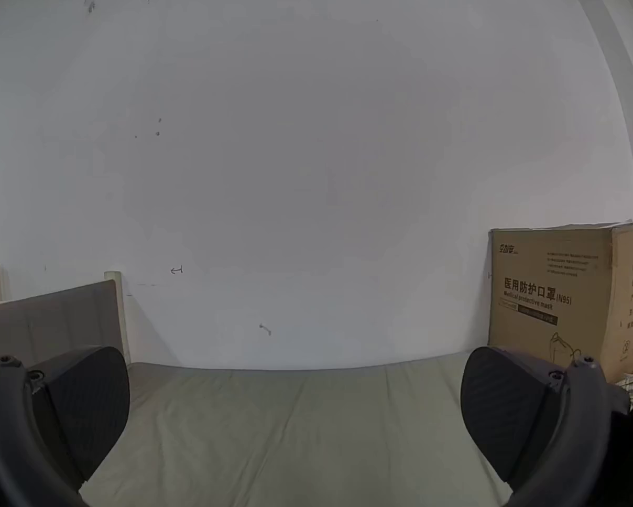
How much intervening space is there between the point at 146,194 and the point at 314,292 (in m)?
0.751

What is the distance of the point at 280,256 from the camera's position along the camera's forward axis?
1068 mm

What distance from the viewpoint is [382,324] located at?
1105 mm

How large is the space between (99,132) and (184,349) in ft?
3.283

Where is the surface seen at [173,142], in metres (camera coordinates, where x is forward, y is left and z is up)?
(1.017, 0.558, 0.422)

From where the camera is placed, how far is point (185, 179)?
1030 millimetres

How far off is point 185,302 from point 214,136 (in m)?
0.648

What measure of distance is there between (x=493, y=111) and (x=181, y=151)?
134.0cm

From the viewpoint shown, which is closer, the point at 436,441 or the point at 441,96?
the point at 436,441

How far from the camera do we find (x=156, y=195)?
1.027 meters

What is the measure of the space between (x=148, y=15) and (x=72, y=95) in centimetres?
54.9

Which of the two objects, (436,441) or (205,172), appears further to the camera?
(205,172)

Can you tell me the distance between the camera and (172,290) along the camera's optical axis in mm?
1053

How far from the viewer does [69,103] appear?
3.167 feet

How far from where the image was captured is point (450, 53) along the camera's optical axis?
1.046 meters

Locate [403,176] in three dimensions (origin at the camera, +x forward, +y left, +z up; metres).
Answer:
(1.077, -0.335, 0.283)

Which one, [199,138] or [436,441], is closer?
[436,441]

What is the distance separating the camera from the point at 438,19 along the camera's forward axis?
1031mm

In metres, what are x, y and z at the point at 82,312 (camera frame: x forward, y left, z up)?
(0.758, 0.745, -0.219)

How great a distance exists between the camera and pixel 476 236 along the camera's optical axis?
110.9 centimetres

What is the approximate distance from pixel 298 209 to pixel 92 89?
1136 mm
